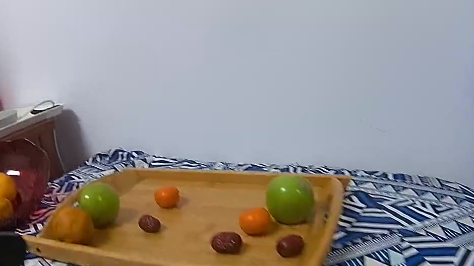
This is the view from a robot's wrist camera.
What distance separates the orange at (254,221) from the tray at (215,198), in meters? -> Estimated: 0.126 meters.
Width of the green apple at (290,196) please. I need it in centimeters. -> Approximately 5.5 centimeters.
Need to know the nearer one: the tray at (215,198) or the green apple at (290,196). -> It's the green apple.
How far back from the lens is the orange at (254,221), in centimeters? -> It's 40.8 centimeters away.
